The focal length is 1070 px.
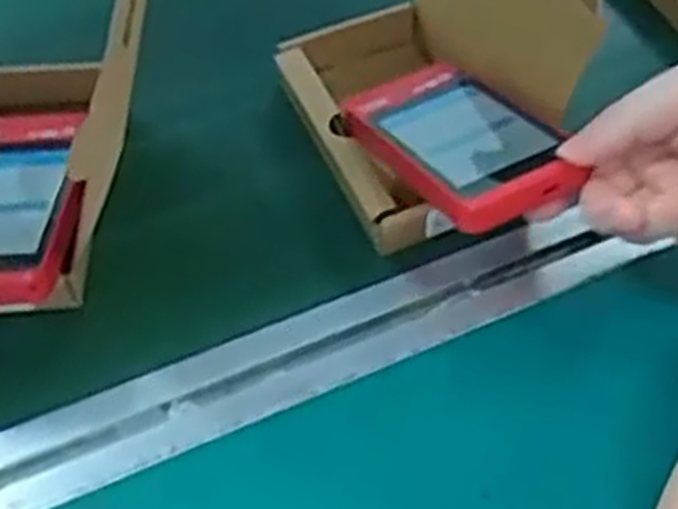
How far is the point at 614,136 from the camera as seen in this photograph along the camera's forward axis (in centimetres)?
41.2

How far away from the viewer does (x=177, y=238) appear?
514 mm

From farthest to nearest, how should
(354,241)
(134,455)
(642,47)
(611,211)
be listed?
1. (642,47)
2. (354,241)
3. (134,455)
4. (611,211)

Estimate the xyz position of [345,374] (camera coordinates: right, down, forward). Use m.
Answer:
(0.004, 0.049, 0.460)

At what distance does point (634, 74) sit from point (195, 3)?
271 mm

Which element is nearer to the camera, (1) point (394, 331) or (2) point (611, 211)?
(2) point (611, 211)

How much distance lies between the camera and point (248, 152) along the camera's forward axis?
0.55 m

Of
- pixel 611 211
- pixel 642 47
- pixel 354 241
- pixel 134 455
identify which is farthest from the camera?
pixel 642 47

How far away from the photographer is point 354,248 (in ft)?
1.64

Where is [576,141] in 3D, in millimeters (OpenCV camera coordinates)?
(94, -45, 417)

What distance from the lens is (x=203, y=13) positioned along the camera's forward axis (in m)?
0.65

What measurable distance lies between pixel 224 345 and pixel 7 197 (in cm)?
12.0

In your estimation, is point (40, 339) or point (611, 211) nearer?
point (611, 211)

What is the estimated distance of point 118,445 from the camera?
452mm

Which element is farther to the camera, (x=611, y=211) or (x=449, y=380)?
(x=449, y=380)

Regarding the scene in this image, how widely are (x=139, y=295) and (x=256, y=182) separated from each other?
0.260 ft

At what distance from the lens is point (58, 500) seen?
44.2 cm

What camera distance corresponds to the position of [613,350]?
0.46 m

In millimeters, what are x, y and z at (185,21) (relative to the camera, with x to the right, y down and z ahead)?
(-91, -139, 645)

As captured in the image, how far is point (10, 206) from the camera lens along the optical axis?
49.3cm

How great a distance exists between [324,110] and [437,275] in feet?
0.34

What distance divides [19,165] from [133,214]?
5.6cm
